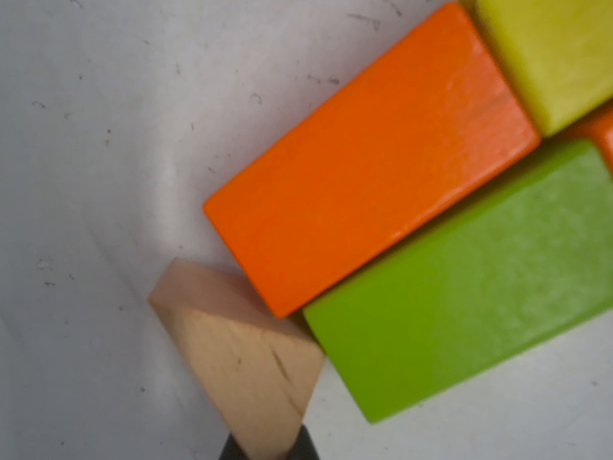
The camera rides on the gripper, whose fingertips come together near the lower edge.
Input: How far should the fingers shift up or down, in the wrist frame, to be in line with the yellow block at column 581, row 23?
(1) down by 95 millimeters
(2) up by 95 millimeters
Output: (2)
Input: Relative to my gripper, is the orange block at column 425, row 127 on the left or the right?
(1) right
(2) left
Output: (1)
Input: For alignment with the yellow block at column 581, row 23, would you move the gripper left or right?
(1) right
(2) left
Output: (1)
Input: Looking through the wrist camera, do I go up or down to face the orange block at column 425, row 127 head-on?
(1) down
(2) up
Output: (2)
